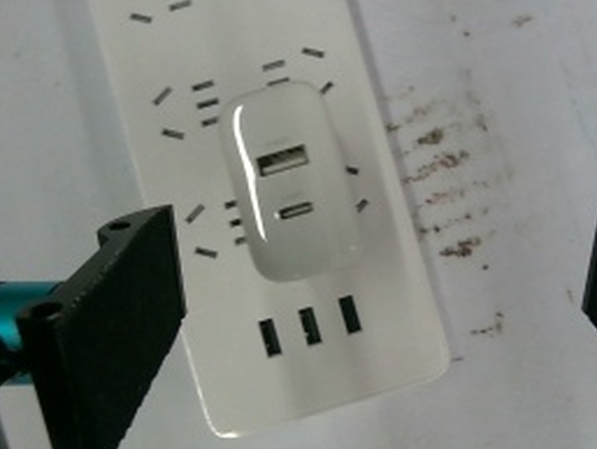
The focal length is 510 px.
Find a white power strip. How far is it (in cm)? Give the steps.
Pixel: (224, 24)
Opposite edges: (145, 198), (382, 129)
Apparent span = sqrt((382 - 145)^2 + (198 - 129)^2) = 247 px
Real span: about 8.4 cm
Depth = focal length * real span / apparent span = 510 * 8.4 / 247 = 17.3 cm
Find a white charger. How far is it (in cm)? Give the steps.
Pixel: (284, 161)
Opposite edges: (265, 89), (314, 274)
Apparent span = sqrt((314 - 265)^2 + (274 - 89)^2) = 191 px
Real span: about 6.4 cm
Depth = focal length * real span / apparent span = 510 * 6.4 / 191 = 17.1 cm
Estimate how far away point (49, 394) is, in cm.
6.9
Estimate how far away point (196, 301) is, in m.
0.171
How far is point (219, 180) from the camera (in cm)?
17.1
